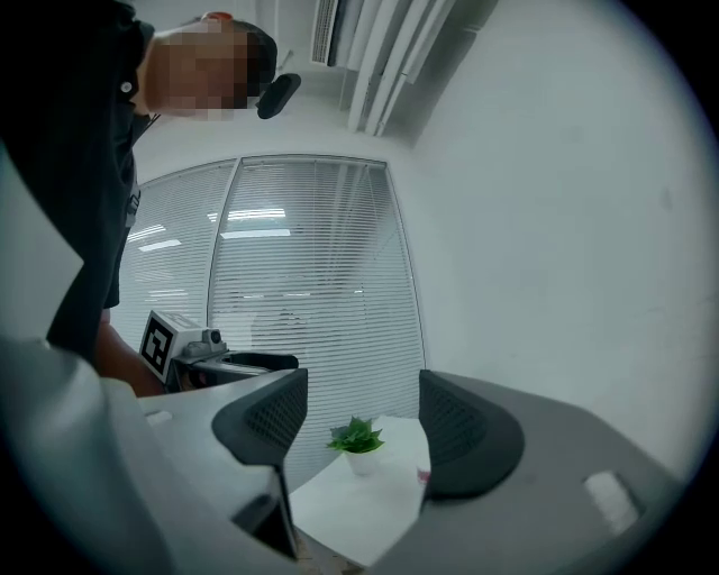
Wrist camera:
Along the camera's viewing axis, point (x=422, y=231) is 40.5 in out.
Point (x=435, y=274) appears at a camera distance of 37.7 in.
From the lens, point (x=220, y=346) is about 8.0 in away.
